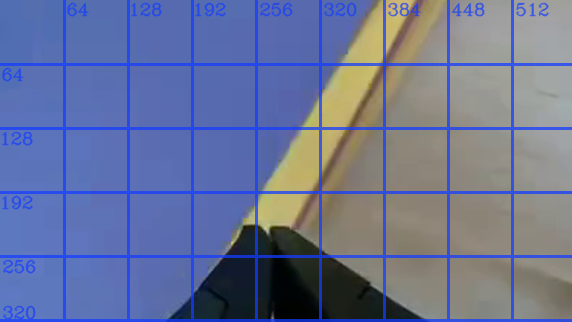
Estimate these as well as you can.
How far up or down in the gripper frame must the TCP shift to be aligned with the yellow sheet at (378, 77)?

Up 3.4 centimeters

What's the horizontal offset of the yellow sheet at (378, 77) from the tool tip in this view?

Right 2.8 centimeters

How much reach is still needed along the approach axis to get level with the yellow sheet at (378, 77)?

3.0 centimeters

